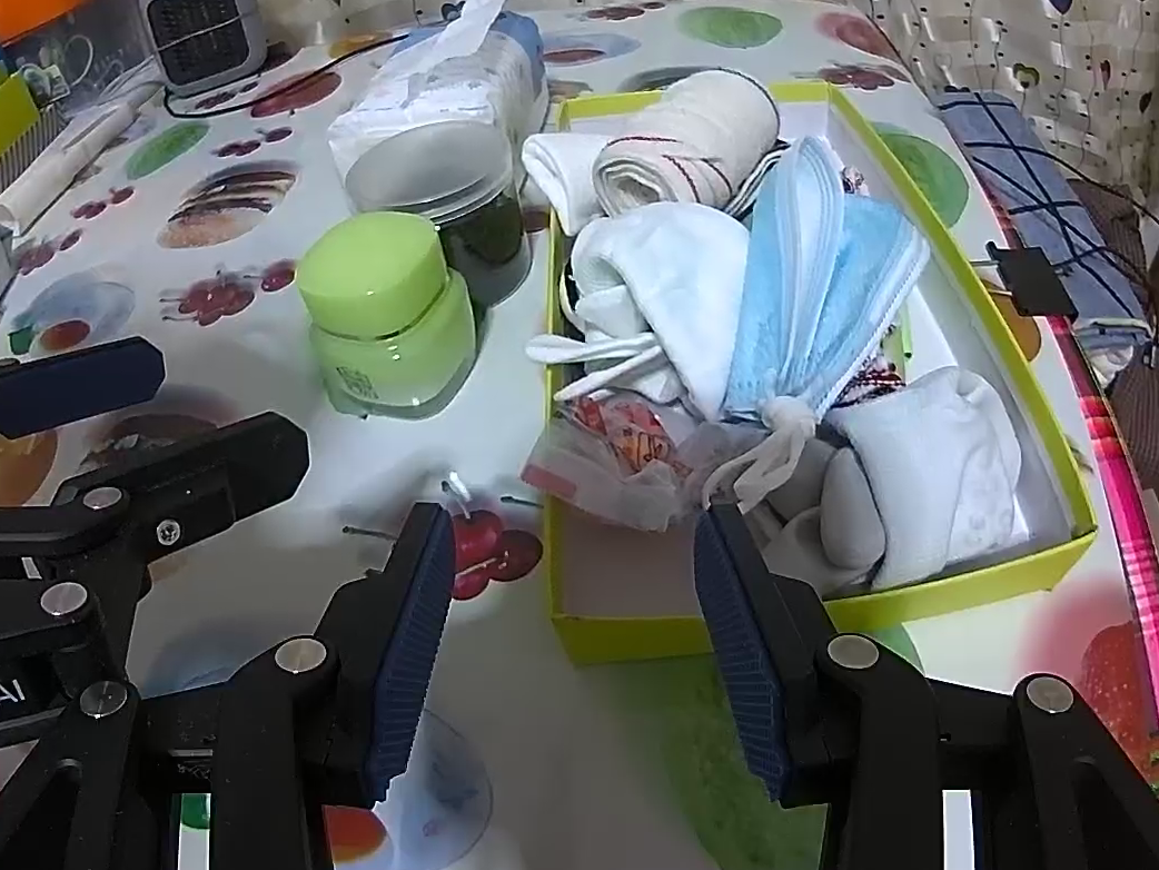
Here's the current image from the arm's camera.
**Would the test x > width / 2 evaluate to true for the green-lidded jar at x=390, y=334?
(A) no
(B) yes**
A

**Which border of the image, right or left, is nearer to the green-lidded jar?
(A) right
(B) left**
B

